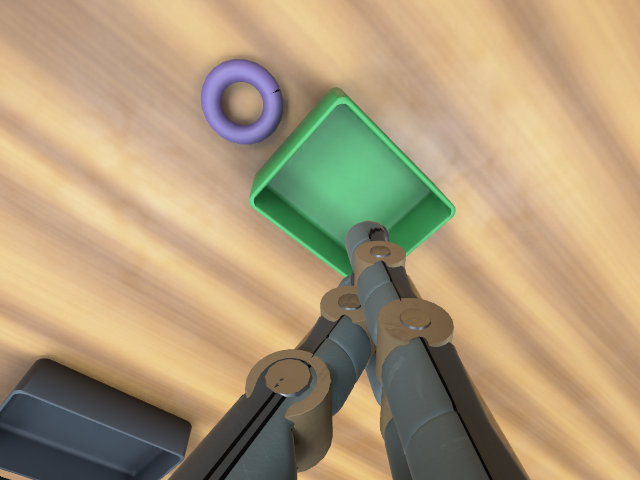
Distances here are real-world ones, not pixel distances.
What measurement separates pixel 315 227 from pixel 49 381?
0.249 metres

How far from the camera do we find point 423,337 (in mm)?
70

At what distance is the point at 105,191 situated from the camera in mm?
245

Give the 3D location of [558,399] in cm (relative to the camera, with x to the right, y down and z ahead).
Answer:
(24.6, 16.4, 38.5)

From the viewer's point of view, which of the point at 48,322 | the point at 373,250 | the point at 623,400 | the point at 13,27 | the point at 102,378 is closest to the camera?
the point at 373,250

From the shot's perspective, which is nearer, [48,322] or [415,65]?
[415,65]

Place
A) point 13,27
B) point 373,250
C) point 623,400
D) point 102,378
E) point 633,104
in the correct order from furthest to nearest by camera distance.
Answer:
point 623,400
point 102,378
point 633,104
point 13,27
point 373,250

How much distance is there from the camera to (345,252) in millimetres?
271

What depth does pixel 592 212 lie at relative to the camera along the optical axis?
277 mm

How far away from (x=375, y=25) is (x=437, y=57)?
41mm

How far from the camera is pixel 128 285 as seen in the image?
11.13 inches

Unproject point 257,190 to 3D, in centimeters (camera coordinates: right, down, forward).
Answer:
(-3.5, -2.8, 20.9)

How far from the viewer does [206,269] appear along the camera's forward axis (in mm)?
280

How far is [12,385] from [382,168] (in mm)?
365

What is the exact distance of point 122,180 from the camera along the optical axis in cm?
24.2

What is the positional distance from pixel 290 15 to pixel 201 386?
12.04 inches

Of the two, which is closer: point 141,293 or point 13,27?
point 13,27

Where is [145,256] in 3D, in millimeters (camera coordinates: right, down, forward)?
(-127, 12, 271)

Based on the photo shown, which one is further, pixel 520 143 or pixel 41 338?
pixel 41 338

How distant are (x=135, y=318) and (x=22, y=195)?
117 millimetres

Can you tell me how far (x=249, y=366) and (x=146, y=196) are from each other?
17.3 cm

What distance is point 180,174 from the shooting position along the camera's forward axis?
0.797 feet

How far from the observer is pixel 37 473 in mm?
341
